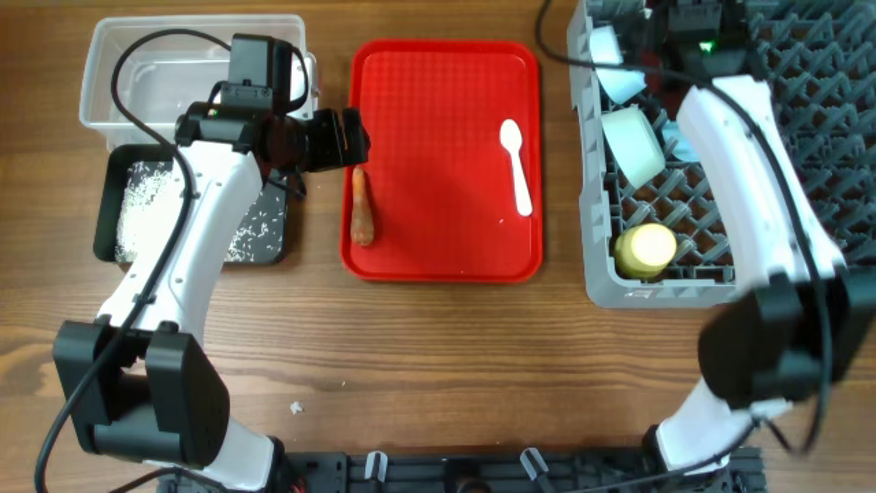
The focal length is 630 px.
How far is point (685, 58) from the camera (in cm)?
52.7
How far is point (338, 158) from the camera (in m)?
0.71
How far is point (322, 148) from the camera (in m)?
0.71
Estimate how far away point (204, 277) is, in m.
0.48
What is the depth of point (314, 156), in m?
0.71
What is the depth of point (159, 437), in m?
0.45
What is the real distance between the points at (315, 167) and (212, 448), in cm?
34.8
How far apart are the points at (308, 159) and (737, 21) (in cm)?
49.2
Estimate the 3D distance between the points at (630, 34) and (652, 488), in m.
0.52
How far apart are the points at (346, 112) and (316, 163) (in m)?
0.07
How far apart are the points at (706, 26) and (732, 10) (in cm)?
13.8
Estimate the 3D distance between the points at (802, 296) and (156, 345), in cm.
47.3
